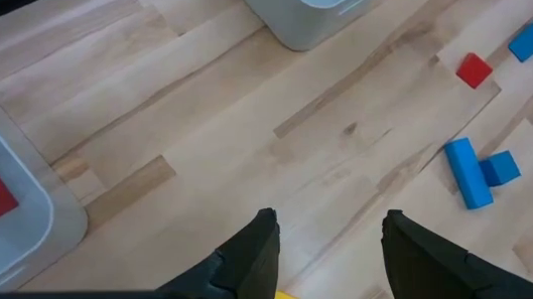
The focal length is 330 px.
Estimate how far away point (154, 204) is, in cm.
28.3
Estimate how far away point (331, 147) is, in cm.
33.4
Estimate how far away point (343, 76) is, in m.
0.36
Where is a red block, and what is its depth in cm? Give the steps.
Location: (475, 69)
Opposite edges: (463, 61), (483, 79)
Apparent span = √((483 − 463)² + (79 − 61)²) = 27 px
Actual span ≈ 3.3 cm
Distance from the camera = focal length × actual span ÷ apparent span = 330 × 3.3 ÷ 27 = 40.3 cm
